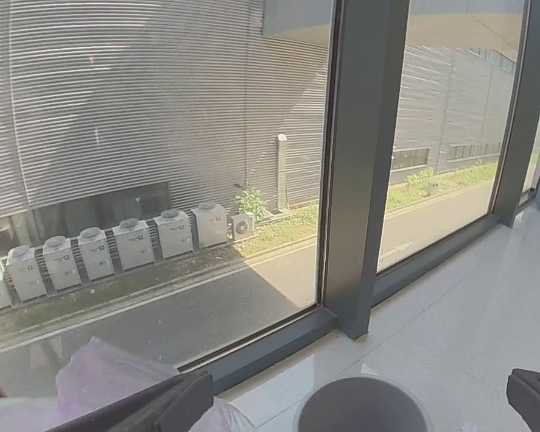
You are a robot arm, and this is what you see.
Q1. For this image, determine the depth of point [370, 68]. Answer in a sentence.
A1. It's about 63.9 centimeters away.

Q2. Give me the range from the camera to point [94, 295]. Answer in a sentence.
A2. It's roughly 64.3 centimeters from the lens.

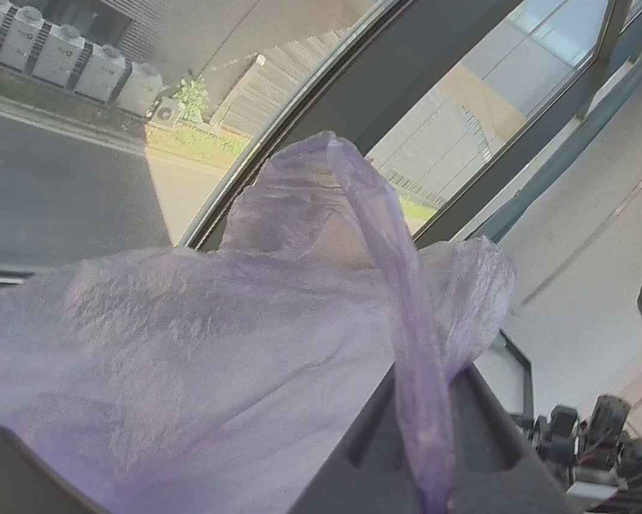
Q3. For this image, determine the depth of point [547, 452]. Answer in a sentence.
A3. It's about 34.9 centimeters away.

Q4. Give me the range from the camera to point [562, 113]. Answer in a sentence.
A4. It's roughly 141.1 centimeters from the lens.

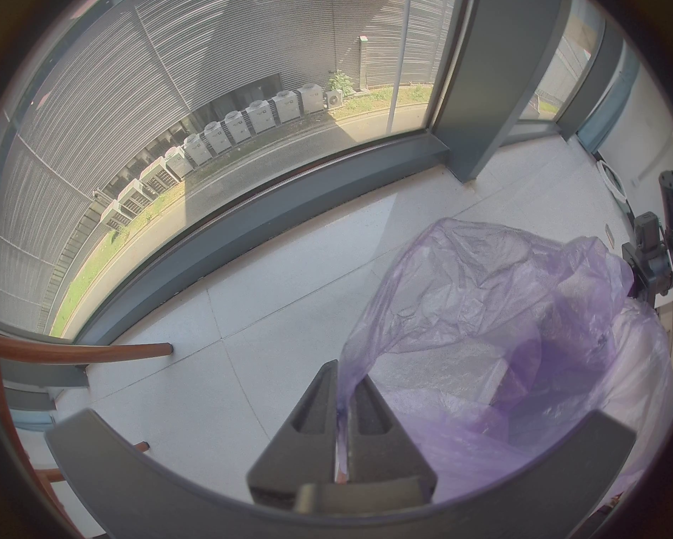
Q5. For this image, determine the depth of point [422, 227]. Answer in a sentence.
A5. It's about 36.8 centimeters away.

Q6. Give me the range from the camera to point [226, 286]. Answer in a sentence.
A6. It's roughly 33.4 centimeters from the lens.

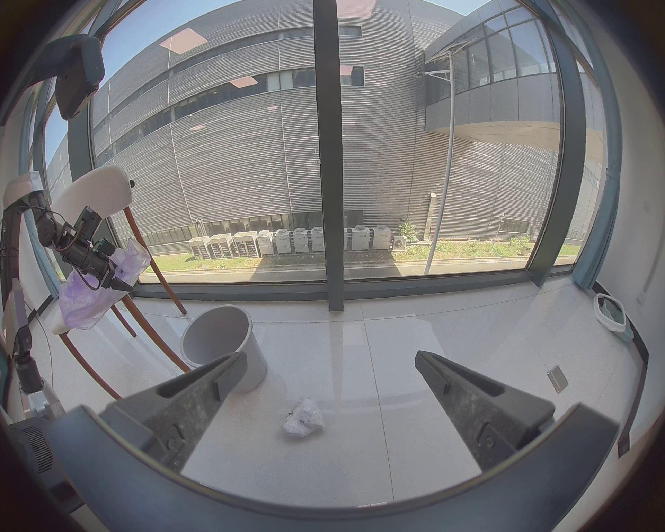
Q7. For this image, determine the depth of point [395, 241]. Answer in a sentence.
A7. It's about 81.2 centimeters away.

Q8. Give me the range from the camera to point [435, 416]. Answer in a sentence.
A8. It's roughly 39.7 centimeters from the lens.

